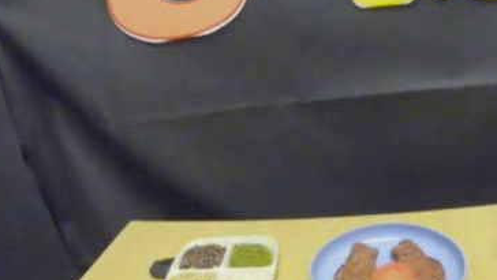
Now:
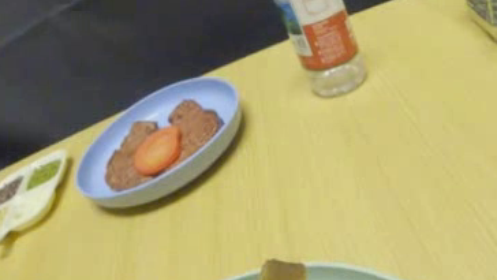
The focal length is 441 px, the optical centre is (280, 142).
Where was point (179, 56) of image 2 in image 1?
[377, 184]
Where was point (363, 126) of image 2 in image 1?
out of view
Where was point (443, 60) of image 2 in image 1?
out of view
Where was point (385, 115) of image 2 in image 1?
out of view
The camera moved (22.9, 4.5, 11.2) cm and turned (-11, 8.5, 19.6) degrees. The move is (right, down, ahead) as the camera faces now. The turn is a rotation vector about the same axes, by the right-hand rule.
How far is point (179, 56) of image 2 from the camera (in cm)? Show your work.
Same point in image 1: (377, 184)
Lens distortion: too large to triangulate
Depth by eye ≈ 74.1 cm
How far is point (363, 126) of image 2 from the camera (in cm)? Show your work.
Same point in image 1: out of view, so can't triangulate
Depth by eye ≈ 39.2 cm
